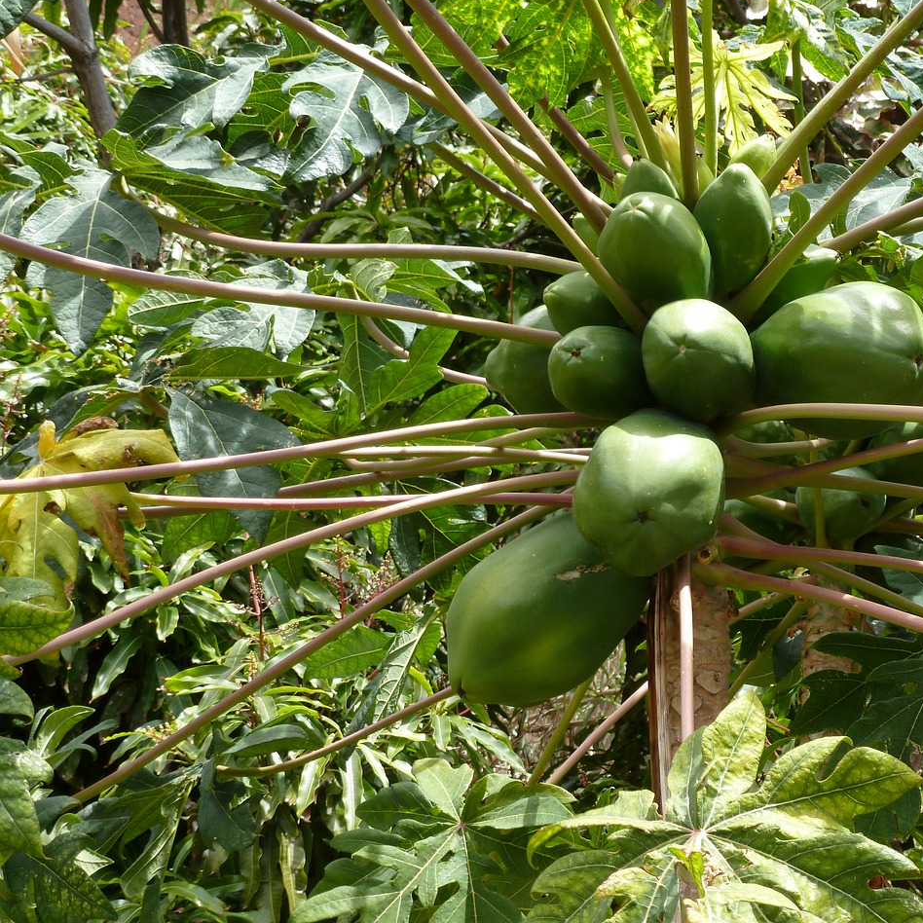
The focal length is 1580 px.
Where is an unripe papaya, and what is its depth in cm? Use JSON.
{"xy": [538, 616], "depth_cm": 146.2}
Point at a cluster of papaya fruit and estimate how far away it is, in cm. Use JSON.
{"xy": [667, 419], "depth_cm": 145.0}
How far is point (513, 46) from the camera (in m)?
1.621
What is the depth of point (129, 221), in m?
1.616
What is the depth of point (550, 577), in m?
1.476
